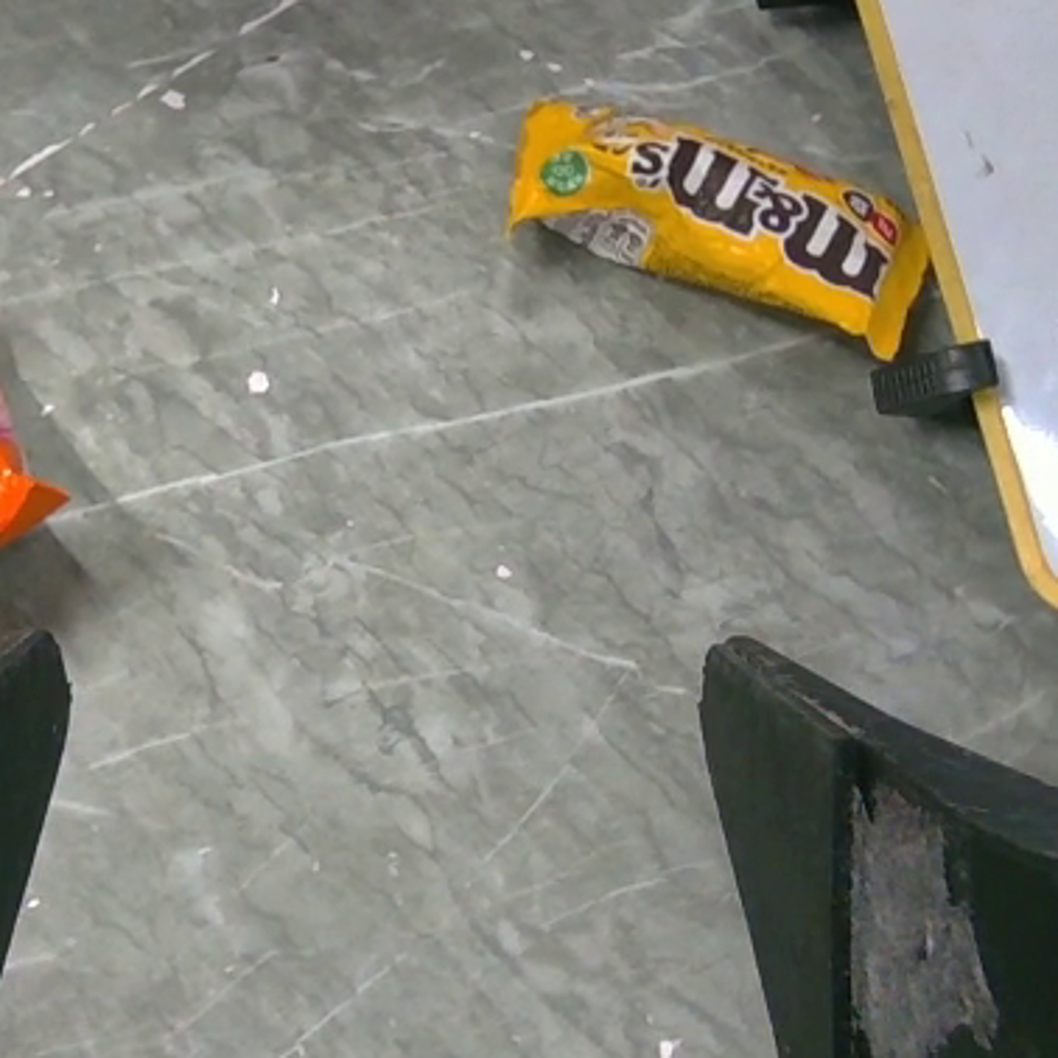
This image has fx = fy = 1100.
(1) Need to know how long the flat yellow candy pack @ (x=717, y=216) is before moving on. Tell me briefly.
Solution: Around 5.0 inches, longest side.
(2) Before I do anything, I need to know how wide the flat yellow candy pack @ (x=717, y=216) is. Tell me briefly.
Solution: 1.7 inches
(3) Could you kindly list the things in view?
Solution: In view are a yellow M&M's packet, part of an orange packet, part of a white board or tray with a yellow rim and a black clip-like piece, and two dark gripper fingers.
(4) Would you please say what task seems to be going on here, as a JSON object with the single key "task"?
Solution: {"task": "picking up or sorting snack packets with a gripper"}
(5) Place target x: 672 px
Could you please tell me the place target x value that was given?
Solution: The given place target x value is 672 px.
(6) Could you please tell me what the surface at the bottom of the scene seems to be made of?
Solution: It seems to be grey-green stone, or a material with a marble-like pattern, with pale veins and scratches.
